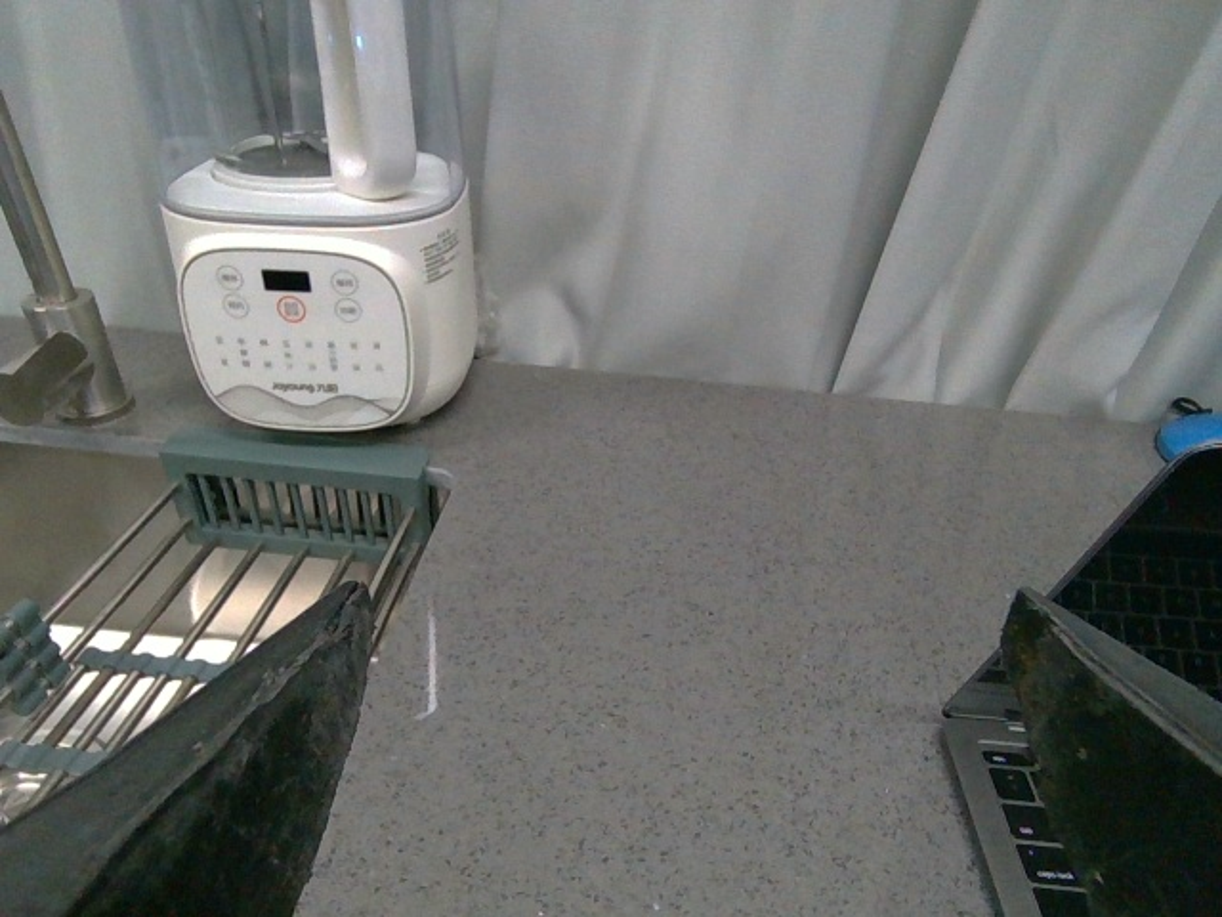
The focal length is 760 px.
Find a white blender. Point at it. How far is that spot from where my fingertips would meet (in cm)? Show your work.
Where the fingertips would meet: at (687, 607), depth ≈ 10.2 cm
White blender: at (316, 209), depth ≈ 48.6 cm
Ahead = object depth - fingertip depth = 48.6 - 10.2 = 38.4 cm
Right of the fingertips ≈ -19.9 cm
Down from the fingertips ≈ -18.5 cm
Distance = √(ahead² + right² + down²) = √(38.4² + (-19.9)² + (-18.5)²) = 47.0 cm
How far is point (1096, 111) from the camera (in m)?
0.568
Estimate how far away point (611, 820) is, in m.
0.336
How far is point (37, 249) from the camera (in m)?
0.519
